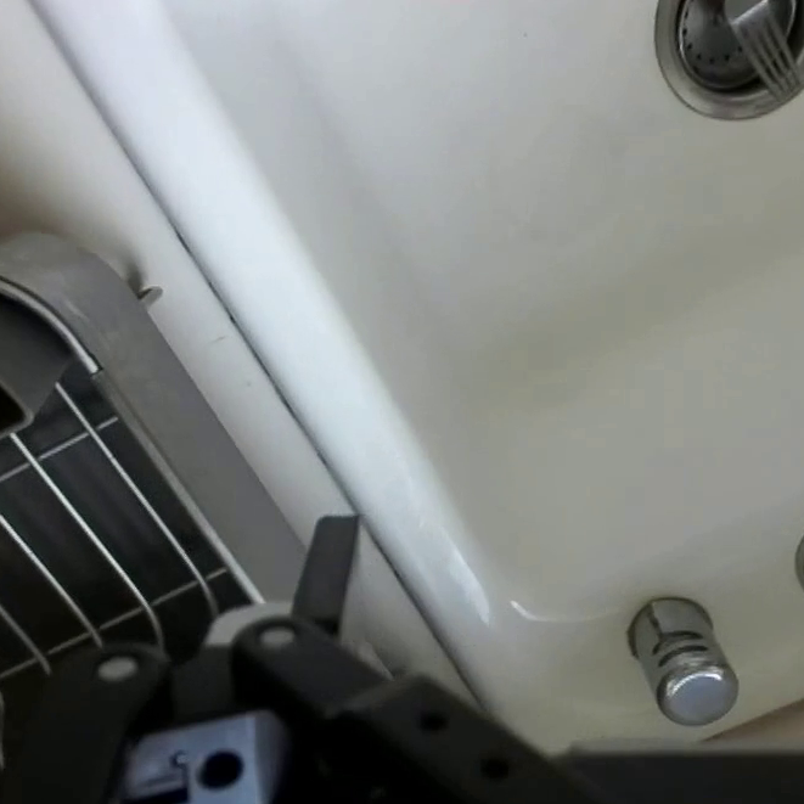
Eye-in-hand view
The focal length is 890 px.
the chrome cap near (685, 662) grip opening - 0.04 m
